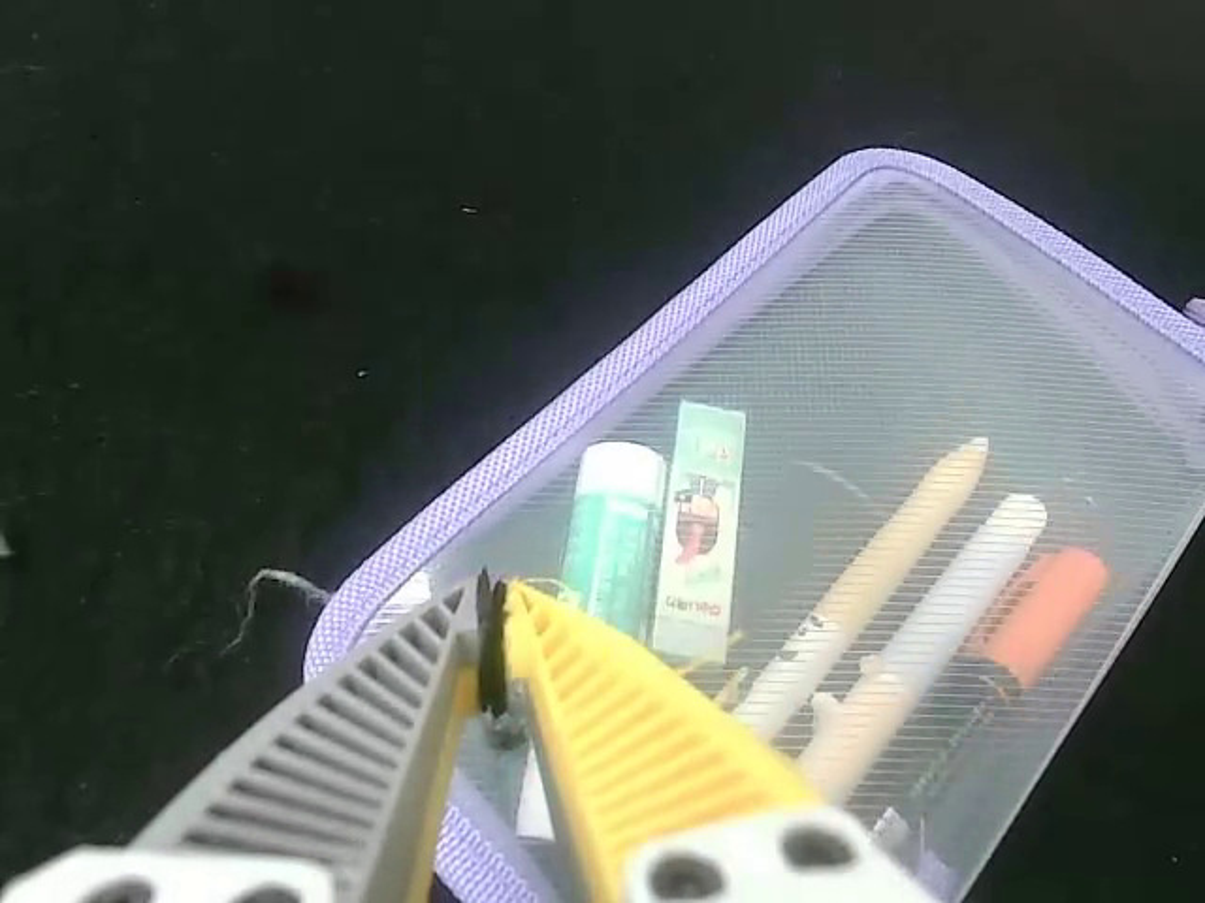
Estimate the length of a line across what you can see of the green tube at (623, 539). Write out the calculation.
True size: about 2.0 cm
Edges: (570, 534), (656, 543)
Size in the image = sqrt((656 - 570)^2 + (543 - 534)^2) = 86 px
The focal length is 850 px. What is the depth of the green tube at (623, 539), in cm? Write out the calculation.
Depth = focal length * true size / size in the image = 850 * 2.0 / 86 = 19.8 cm
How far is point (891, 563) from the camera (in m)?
0.20
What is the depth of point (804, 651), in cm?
19.1
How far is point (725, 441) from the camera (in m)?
0.21
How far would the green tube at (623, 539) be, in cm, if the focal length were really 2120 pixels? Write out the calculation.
Depth = focal length * true size / size in the image = 2120 * 2.0 / 86 = 49.3 cm
